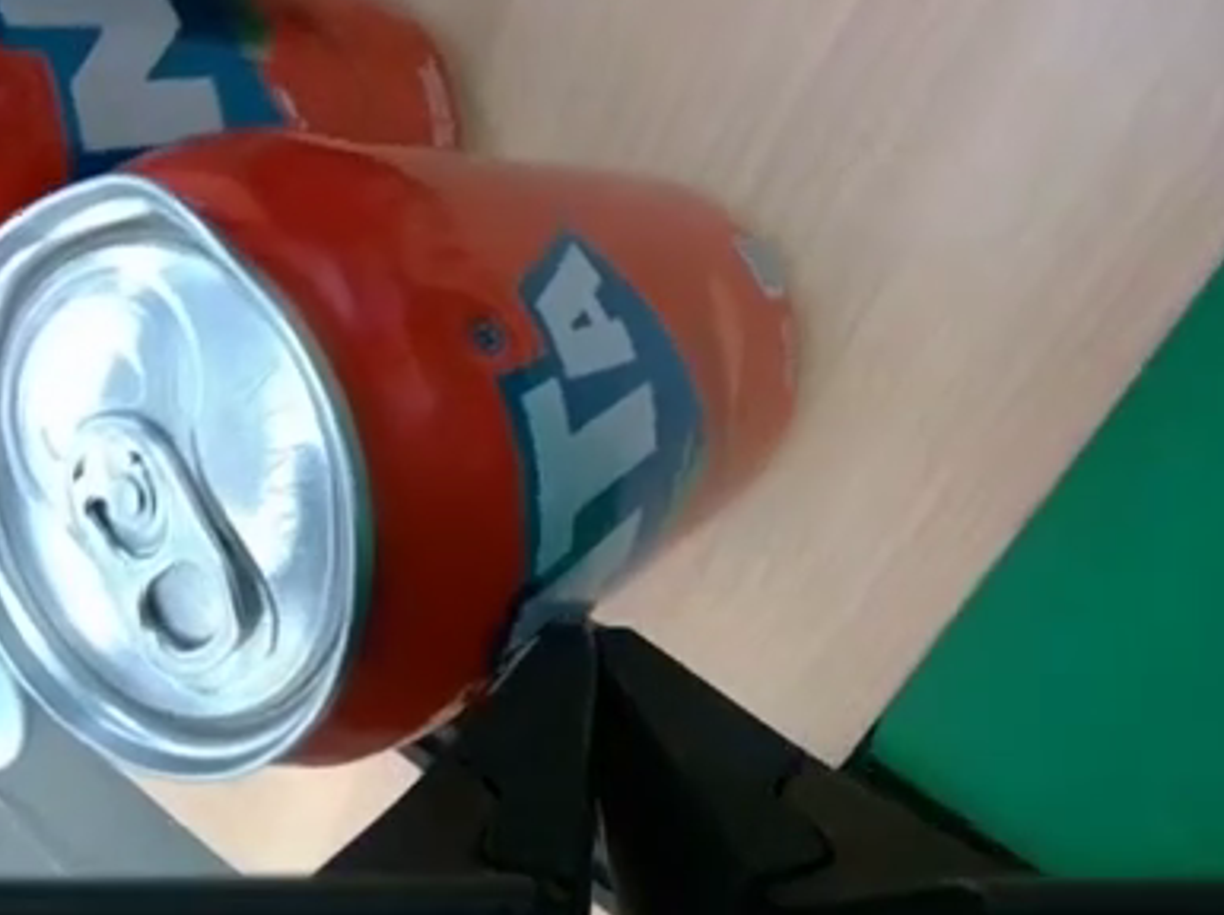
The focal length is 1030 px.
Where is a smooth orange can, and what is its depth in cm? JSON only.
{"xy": [411, 366], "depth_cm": 8.9}
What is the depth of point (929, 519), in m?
0.175
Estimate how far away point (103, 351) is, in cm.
9.5
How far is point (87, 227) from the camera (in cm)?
9.1
